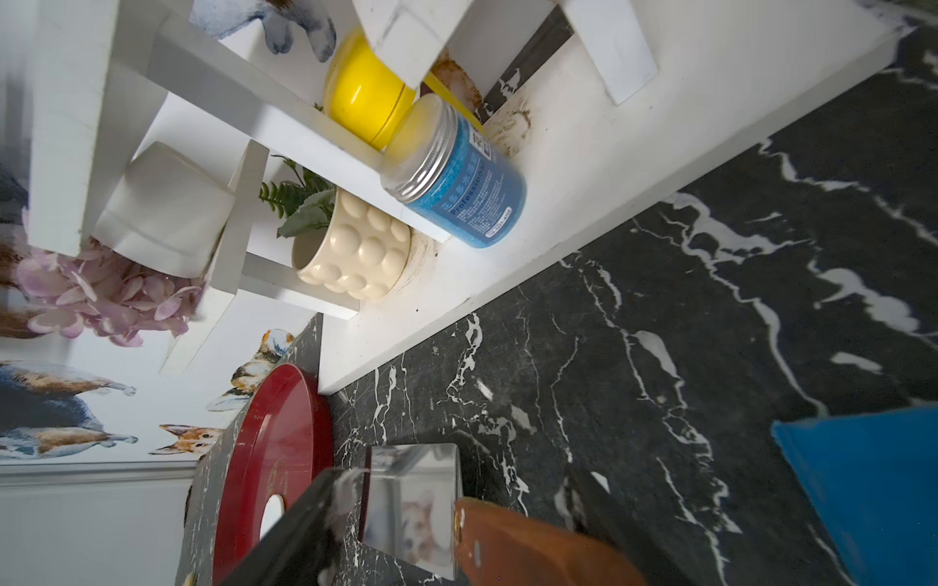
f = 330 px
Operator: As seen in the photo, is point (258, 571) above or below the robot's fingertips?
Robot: below
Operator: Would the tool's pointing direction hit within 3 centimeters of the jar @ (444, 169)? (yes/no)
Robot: no
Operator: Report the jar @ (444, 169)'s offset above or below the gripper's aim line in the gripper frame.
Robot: up by 6.4 centimeters
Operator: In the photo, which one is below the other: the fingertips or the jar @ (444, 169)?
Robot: the fingertips
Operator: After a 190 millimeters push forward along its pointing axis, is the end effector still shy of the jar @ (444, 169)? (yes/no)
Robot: no
